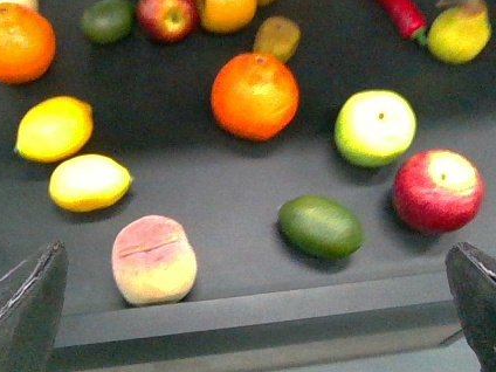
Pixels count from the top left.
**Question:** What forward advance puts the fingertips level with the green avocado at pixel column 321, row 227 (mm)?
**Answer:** 251

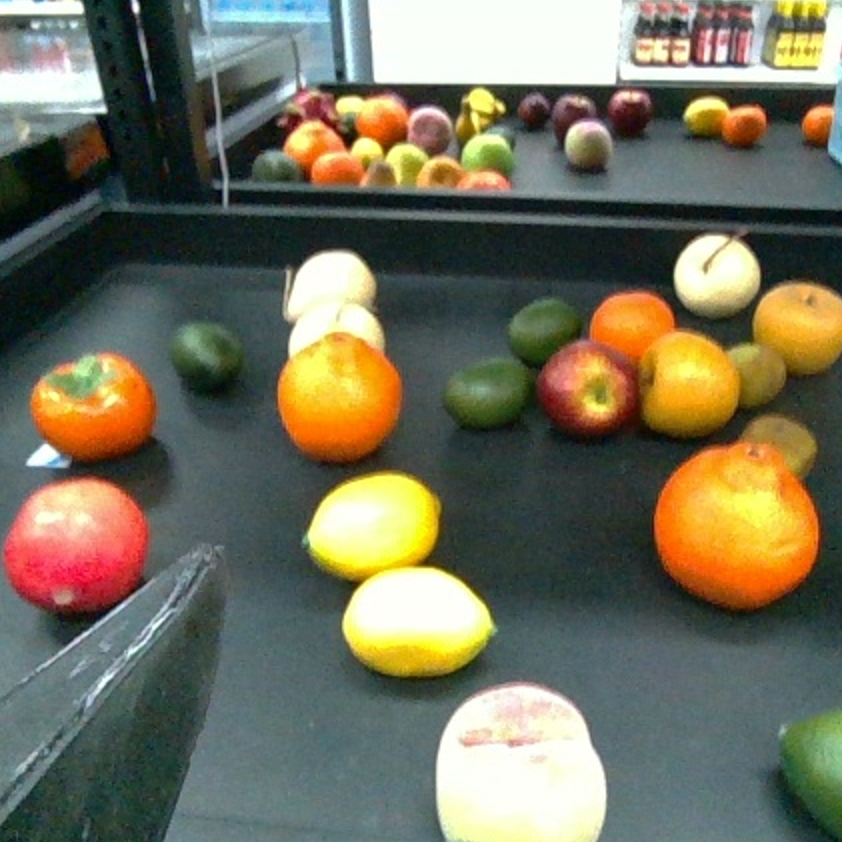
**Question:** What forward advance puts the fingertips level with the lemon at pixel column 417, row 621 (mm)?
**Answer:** 248

